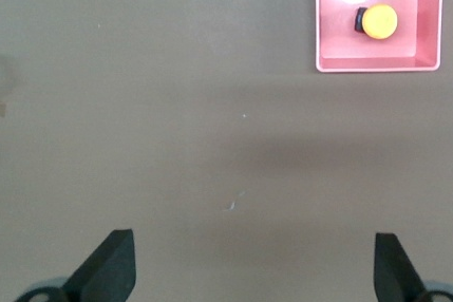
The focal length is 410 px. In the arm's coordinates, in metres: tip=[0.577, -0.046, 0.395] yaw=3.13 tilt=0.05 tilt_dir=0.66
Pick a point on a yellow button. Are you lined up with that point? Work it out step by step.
Yellow button: at (378, 22)
Going straight down, the gripper lands at: (286, 94)
Error right in the picture ≈ 0.106 m
Error up in the picture ≈ 0.094 m
Picture right, in the arm's axes = (cos(yaw), sin(yaw)) = (cos(3.13), sin(3.13)) = (-1.000, 0.012)
Picture up, in the arm's axes = (-sin(yaw), cos(yaw)) = (-0.012, -1.000)
Move = error right × picture right + error up × picture up = 0.106 × (-1.000, 0.012) + 0.094 × (-0.012, -1.000) = (-0.107, -0.093) m
Target = tip + move = (0.577, -0.046) + (-0.107, -0.093) = (0.470, -0.139) m
Distance to move = √((-0.107)² + (-0.093)²) = 0.142 m
Lined up (within 0.02 m)? 0.142 ≥ 0.02, so no
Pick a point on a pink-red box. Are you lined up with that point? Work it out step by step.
Pink-red box: at (428, 24)
Going straight down, the gripper lands at: (286, 94)
Error right in the picture ≈ 0.176 m
Error up in the picture ≈ 0.092 m
Picture right, in the arm's axes = (cos(yaw), sin(yaw)) = (cos(3.13), sin(3.13)) = (-1.000, 0.012)
Picture up, in the arm's axes = (-sin(yaw), cos(yaw)) = (-0.012, -1.000)
Move = error right × picture right + error up × picture up = 0.176 × (-1.000, 0.012) + 0.092 × (-0.012, -1.000) = (-0.177, -0.090) m
Target = tip + move = (0.577, -0.046) + (-0.177, -0.090) = (0.400, -0.136) m
Distance to move = √((-0.177)² + (-0.090)²) = 0.199 m
Lined up (within 0.02 m)? 0.199 ≥ 0.02, so no
